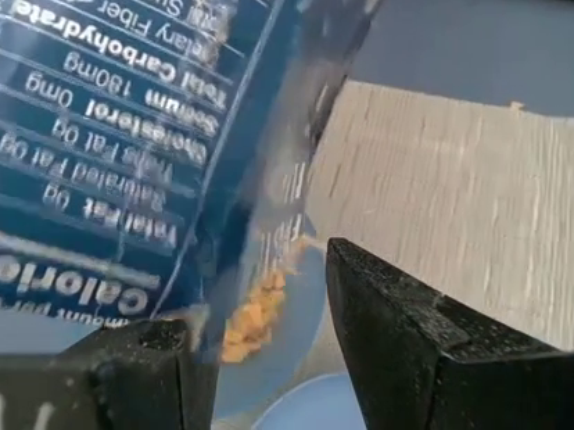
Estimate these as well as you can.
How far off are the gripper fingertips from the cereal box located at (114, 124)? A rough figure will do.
0.06 m

